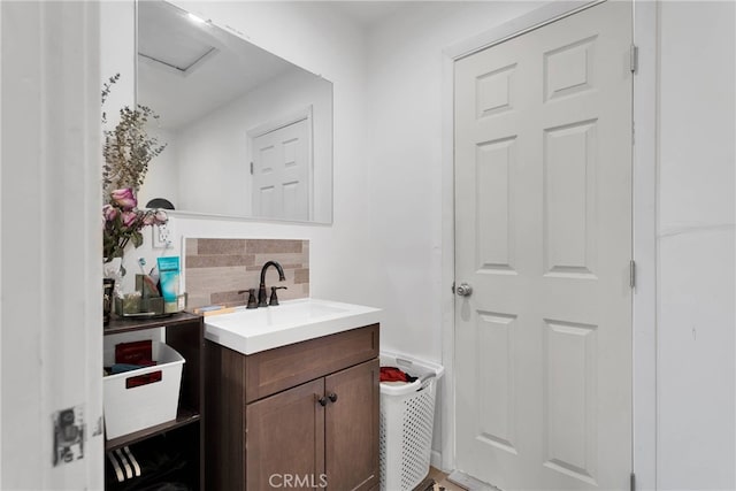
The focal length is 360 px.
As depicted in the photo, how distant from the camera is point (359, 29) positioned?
225 centimetres

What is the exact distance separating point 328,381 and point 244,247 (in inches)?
28.1

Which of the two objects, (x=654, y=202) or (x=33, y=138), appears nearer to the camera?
(x=33, y=138)

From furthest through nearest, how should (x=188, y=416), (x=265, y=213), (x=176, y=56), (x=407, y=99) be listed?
(x=407, y=99) > (x=265, y=213) > (x=176, y=56) > (x=188, y=416)

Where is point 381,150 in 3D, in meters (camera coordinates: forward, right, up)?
(2.20, 0.08, 0.58)

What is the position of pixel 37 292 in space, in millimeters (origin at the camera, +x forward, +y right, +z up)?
(360, -327, -47)

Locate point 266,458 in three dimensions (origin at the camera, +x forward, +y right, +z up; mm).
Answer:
(1209, -338, -707)

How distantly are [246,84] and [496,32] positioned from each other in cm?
121

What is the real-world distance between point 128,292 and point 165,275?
0.18 meters

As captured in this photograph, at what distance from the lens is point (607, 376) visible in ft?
4.83

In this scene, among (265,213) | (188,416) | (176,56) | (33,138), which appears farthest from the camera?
(265,213)

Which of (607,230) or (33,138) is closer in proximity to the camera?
(33,138)

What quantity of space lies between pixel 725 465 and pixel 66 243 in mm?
1763

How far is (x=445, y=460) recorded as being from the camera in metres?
1.92

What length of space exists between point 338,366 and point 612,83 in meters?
1.56

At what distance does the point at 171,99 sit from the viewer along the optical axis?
57.5 inches

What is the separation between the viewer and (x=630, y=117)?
1406 mm

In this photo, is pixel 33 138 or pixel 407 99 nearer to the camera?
pixel 33 138

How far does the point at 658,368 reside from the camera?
1.35 meters

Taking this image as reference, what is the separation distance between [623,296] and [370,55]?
74.5 inches

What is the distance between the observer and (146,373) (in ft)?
3.48

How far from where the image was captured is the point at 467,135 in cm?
185

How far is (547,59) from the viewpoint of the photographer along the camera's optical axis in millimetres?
1606
